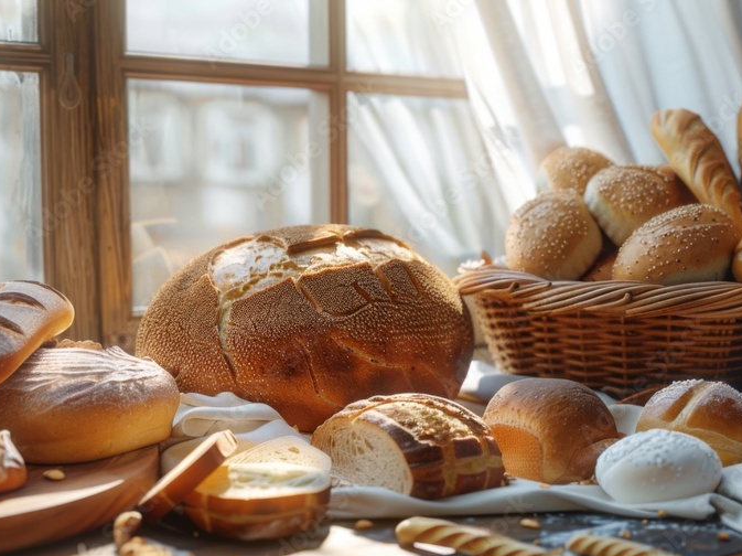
the large wicker basket at (x=660, y=327) distance from lens (meters):
1.1
the scored bread loaf at (x=311, y=323) distance from lens (meters):
1.0
point (x=563, y=9) distance from lens (meters):
1.4
point (x=55, y=148) distance from lens (meters):
1.2
